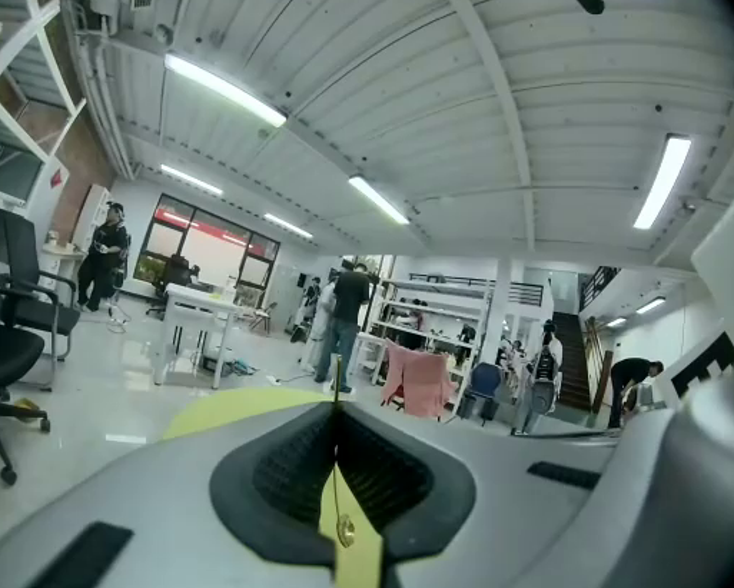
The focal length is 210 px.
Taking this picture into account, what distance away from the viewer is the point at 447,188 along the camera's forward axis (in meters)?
3.03

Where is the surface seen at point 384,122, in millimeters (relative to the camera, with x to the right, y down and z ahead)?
(246, -1913, 2076)

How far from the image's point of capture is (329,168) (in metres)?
3.08

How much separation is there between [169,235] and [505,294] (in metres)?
7.19

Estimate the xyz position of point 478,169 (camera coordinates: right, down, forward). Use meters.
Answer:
(1.458, -1.570, 2.461)

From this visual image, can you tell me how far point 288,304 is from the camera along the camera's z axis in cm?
524.3

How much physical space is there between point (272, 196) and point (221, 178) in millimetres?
1122

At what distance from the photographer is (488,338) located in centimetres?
370.0

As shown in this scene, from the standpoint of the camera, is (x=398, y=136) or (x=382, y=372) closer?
(x=398, y=136)

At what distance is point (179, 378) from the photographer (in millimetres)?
1583

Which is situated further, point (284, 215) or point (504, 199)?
point (284, 215)

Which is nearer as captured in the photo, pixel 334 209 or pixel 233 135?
pixel 233 135

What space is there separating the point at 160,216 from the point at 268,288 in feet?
10.35

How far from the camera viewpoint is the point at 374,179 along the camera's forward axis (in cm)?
320.3

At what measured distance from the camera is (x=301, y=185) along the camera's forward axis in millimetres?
3695

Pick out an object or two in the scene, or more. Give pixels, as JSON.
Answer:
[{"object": "spoon", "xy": [341, 530]}]

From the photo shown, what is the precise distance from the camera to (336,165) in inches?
105.66

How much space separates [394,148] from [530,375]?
12.739 ft
